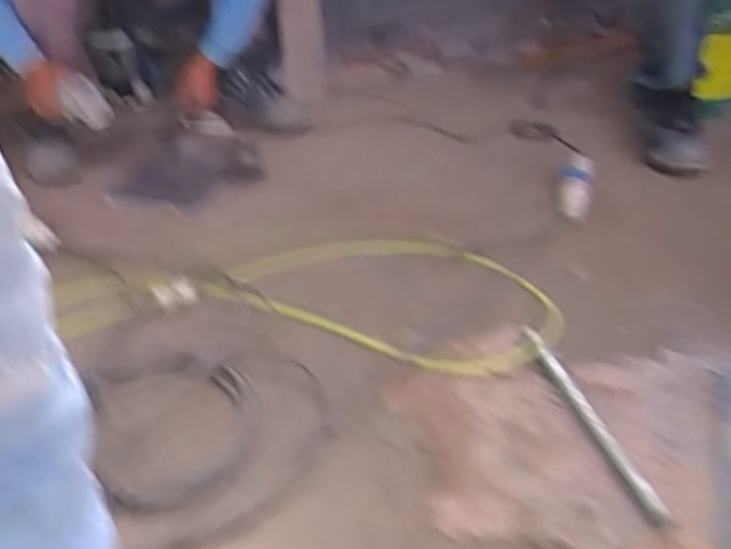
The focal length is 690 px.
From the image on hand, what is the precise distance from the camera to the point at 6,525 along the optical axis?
0.440 m

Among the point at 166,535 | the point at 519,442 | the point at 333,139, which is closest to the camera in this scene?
the point at 166,535

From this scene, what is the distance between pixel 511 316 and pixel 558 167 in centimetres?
46.4

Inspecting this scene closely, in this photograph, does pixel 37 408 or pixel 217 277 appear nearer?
pixel 37 408

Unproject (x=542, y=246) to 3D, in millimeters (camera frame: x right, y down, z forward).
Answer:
(307, -49, 1186)

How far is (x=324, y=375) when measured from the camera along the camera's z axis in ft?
3.059

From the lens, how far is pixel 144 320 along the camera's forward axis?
1039mm

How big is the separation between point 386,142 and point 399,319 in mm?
640

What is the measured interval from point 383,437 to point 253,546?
0.649 ft

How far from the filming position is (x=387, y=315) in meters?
1.062

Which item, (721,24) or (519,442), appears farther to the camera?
(721,24)

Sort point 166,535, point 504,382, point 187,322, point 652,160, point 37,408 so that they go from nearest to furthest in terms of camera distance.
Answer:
point 37,408 → point 166,535 → point 504,382 → point 187,322 → point 652,160

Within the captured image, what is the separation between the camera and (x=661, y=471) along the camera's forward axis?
788mm

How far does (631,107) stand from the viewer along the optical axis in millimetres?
1475

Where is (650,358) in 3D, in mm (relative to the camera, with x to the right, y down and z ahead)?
(390, 115, 936)

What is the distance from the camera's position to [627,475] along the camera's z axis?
0.773 meters

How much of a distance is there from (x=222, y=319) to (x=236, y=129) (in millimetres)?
677

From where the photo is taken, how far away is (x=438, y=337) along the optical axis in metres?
1.002

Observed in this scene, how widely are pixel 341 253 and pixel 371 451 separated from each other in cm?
45.4

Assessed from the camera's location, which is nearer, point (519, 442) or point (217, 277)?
point (519, 442)

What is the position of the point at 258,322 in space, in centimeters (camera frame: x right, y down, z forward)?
(-15.7, 7.0, 103.0)

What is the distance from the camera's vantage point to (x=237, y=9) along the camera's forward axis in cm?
147.0

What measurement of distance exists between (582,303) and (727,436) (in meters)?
0.303
